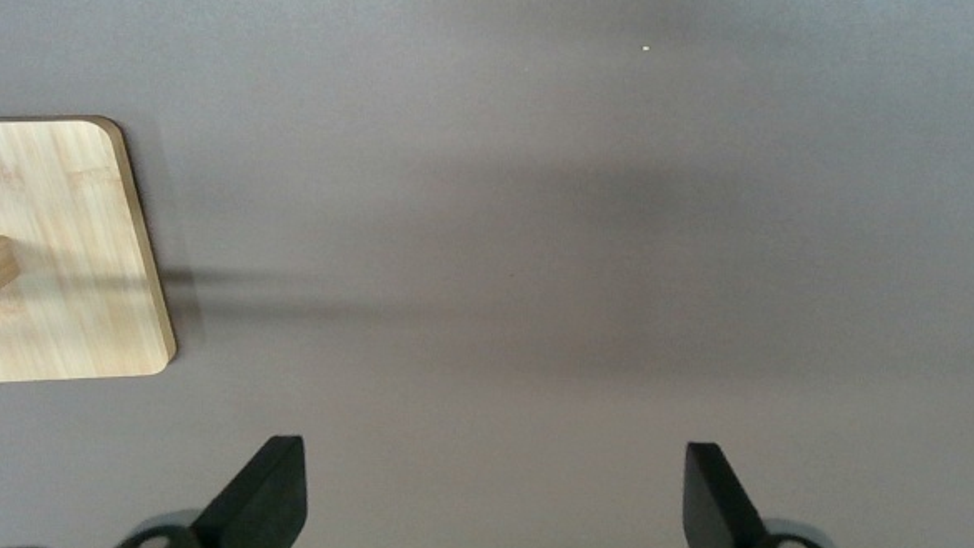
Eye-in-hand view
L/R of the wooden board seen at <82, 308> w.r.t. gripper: Left
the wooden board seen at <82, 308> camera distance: 14.9 inches
